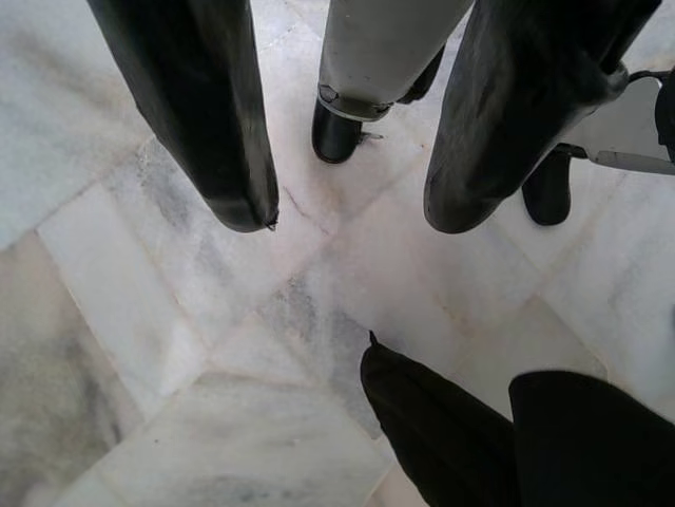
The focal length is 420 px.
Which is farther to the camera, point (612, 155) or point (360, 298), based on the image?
point (360, 298)

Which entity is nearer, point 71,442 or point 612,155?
point 612,155

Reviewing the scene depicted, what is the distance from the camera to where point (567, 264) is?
2.120 ft

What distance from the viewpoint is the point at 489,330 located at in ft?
2.07

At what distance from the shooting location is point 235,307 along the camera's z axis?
0.60 metres

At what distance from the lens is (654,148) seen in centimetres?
33.1

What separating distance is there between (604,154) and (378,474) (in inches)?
19.94

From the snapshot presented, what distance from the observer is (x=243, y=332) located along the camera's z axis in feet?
1.98

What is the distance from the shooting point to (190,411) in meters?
0.60

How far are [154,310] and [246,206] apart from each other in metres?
0.57

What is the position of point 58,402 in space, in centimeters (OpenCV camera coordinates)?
(-38.9, 19.8, 58.4)

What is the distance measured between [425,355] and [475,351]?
7.5cm

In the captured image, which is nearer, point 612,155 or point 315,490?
point 612,155

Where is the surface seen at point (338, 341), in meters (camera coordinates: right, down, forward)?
(-0.002, 0.118, 0.614)

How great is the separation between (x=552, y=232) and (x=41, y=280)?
0.74m

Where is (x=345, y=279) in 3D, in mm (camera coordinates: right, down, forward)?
(8, 28, 614)

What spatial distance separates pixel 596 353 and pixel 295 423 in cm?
46.3

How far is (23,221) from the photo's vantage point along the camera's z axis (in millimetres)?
585

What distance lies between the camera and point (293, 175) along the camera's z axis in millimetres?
618

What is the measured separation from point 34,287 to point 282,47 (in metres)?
0.48

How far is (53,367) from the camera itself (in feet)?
1.92
